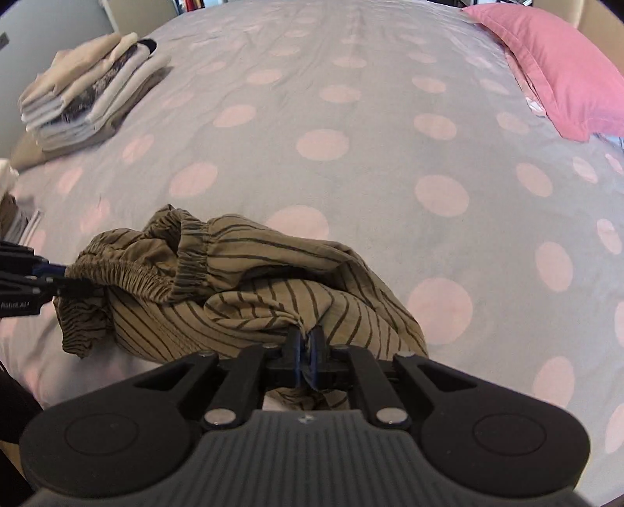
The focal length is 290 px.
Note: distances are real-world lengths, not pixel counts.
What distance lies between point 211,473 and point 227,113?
1.622 feet

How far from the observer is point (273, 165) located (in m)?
0.352

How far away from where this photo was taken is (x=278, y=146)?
0.368 metres

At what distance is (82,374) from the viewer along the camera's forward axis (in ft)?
0.825

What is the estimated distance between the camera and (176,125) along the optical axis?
422mm

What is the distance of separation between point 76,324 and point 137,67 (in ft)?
2.013

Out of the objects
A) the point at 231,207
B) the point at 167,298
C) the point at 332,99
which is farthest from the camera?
the point at 332,99

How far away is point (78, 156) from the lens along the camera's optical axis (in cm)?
43.6

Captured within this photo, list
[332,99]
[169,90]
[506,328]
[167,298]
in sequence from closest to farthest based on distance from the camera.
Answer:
[167,298]
[506,328]
[332,99]
[169,90]

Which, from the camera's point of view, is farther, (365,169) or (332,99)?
(332,99)

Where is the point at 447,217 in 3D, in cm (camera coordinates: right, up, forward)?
(15.7, 6.4, 29.5)

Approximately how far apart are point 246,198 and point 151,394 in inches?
11.75

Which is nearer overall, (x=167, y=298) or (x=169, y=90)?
(x=167, y=298)

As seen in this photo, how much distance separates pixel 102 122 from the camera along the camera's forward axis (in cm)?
40.5

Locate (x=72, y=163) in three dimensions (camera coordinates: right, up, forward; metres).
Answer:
(-0.491, 0.232, 0.429)

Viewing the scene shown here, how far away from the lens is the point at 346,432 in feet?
0.176

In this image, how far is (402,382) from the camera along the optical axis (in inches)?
3.19

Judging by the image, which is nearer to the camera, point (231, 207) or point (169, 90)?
point (231, 207)

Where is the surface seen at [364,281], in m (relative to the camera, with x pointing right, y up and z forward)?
(0.039, -0.005, 0.194)

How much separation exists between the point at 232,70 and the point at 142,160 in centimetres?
28.9

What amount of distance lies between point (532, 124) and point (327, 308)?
1.751 feet

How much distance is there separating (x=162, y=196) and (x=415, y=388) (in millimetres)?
385

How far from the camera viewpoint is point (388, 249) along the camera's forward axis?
0.936 feet
